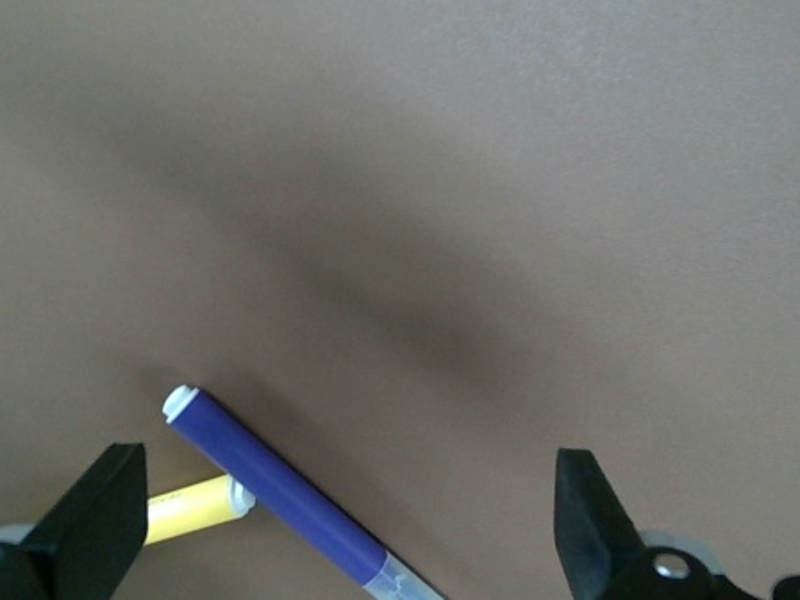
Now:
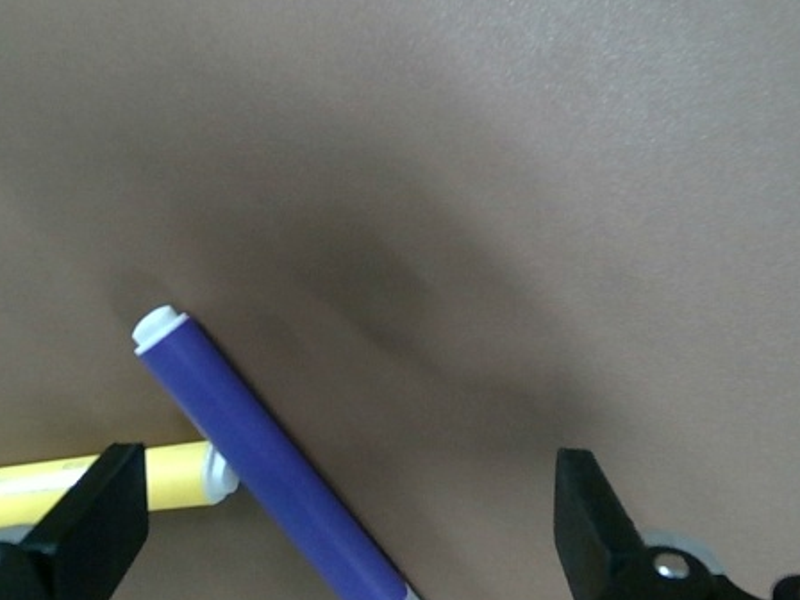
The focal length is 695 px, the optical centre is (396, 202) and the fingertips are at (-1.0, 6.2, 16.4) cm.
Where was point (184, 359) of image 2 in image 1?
[203, 422]
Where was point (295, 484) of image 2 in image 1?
[299, 499]
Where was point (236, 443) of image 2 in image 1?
[251, 476]
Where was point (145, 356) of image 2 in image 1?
[173, 423]
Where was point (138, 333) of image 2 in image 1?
[166, 408]
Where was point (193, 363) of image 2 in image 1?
[210, 424]
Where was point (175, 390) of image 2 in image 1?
[198, 443]
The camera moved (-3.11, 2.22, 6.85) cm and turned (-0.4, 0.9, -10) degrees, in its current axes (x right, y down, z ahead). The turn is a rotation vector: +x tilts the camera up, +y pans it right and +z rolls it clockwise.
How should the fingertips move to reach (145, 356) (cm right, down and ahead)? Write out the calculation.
Same point in image 1: (173, 423)
Lens distortion: small
Corrected for the turn = (173, 423) rotated by (0.4, -0.9, 10) degrees = (127, 376)
Disparity in y = 376 - 356 = 20 px
Pixels from centre = 376 - 202 = 174 px
Depth = (focal length * move down - pixels from centre * move ahead) / disparity = (695 * 2.22 - 174 * 6.85) / 20 = (1542.9 - 1191.9) / 20 = 351 / 20 = 17.6 cm
Right of the camera = (x - centre x) * depth / focal length = (145 - 396) * 17.6 / 695 = -6.4 cm
Down from the camera = (y - centre y) * depth / focal length = (356 - 202) * 17.6 / 695 = 3.9 cm
Offset = (right, down, depth) - fingertips = (-6.4, 3.9, 17.6) - (-1.0, 6.2, 16.4) = (-5.4, -2.3, 1.2) cm
If I closed now, would that point be between the fingertips? no
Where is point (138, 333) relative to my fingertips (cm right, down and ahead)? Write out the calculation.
Same point in image 1: (166, 408)
Lens distortion: small
Corrected for the turn = (166, 408) rotated by (0.4, -0.9, 10) degrees = (122, 360)
Disparity in y = 360 - 333 = 27 px
Pixels from centre = 360 - 202 = 158 px
Depth = (focal length * move down - pixels from centre * move ahead) / disparity = (695 * 2.22 - 158 * 6.85) / 27 = (1542.9 - 1082.3) / 27 = 460.6 / 27 = 17.1 cm
Right of the camera = (x - centre x) * depth / focal length = (138 - 396) * 17.1 / 695 = -6.3 cm
Down from the camera = (y - centre y) * depth / focal length = (333 - 202) * 17.1 / 695 = 3.2 cm
Offset = (right, down, depth) - fingertips = (-6.3, 3.2, 17.1) - (-1.0, 6.2, 16.4) = (-5.3, -3.0, 0.7) cm
If I closed now, would that point be between the fingertips? no
